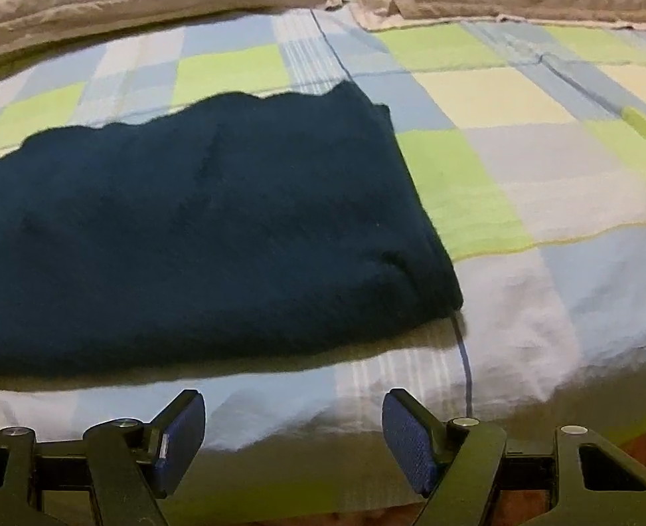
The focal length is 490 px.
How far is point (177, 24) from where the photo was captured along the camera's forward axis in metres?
0.771

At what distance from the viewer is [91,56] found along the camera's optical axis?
71.9 centimetres

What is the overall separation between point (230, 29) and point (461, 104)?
1.420 ft

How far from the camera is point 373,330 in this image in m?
0.263

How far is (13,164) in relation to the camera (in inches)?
15.26

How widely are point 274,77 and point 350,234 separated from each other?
1.203ft

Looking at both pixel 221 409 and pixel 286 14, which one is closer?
pixel 221 409

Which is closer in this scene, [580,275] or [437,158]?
[580,275]

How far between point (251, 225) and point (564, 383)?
0.206 metres

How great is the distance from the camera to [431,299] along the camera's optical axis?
10.33 inches

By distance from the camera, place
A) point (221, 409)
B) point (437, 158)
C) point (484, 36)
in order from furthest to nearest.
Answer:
point (484, 36) → point (437, 158) → point (221, 409)

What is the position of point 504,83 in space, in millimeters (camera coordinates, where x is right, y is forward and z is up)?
(217, 531, 212)

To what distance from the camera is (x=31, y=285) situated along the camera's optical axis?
27.6cm

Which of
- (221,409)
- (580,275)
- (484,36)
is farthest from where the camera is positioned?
(484,36)

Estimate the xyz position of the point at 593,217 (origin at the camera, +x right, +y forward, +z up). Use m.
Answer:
(0.206, 0.333, 0.035)

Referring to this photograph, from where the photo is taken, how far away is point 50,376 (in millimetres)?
253

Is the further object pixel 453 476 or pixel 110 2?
pixel 110 2

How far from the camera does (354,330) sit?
263 mm

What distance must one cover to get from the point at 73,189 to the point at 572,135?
0.444 metres

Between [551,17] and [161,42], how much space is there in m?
0.666

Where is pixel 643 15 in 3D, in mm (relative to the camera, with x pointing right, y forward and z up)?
(632, 721, 480)

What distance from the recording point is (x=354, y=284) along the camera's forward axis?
0.879 feet

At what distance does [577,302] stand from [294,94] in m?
0.308
